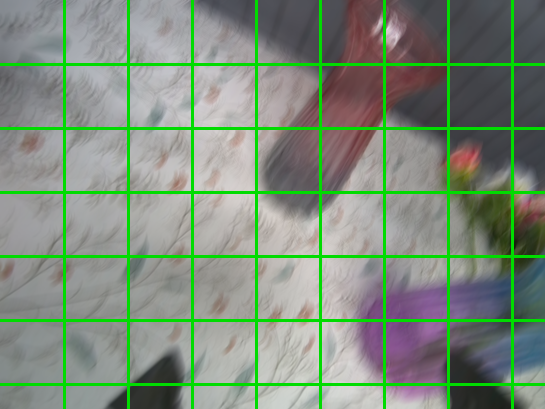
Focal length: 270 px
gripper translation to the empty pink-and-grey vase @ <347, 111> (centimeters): 3.5 to the right, 5.6 up and 19.4 forward
